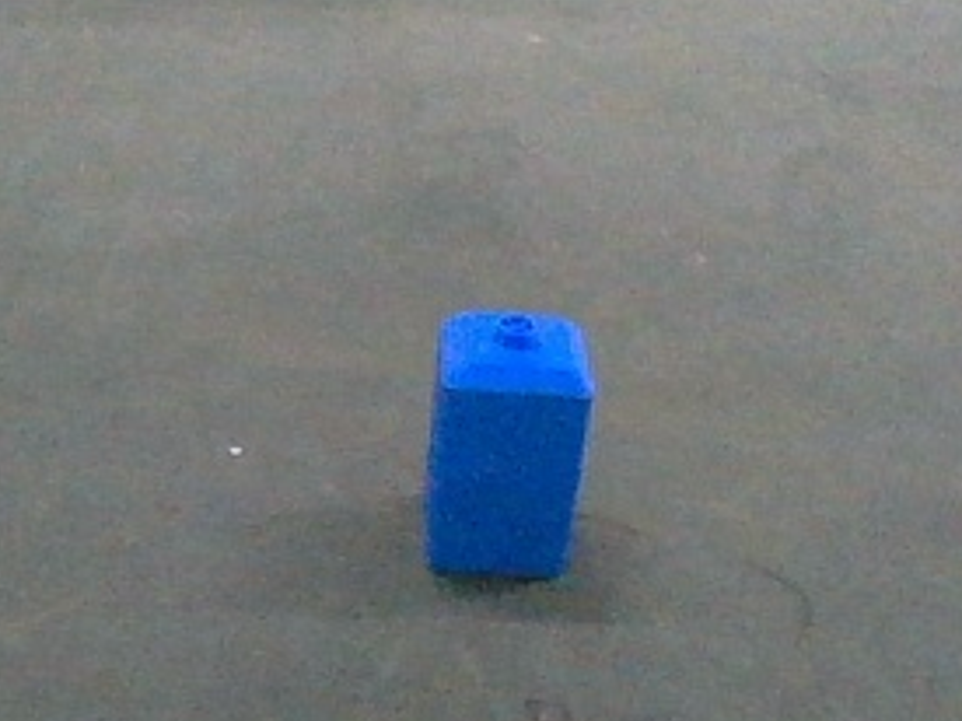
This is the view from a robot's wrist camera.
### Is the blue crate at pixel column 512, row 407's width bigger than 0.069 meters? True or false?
False.

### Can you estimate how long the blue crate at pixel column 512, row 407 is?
0.083 meters.

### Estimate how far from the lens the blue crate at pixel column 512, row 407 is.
0.419 meters.

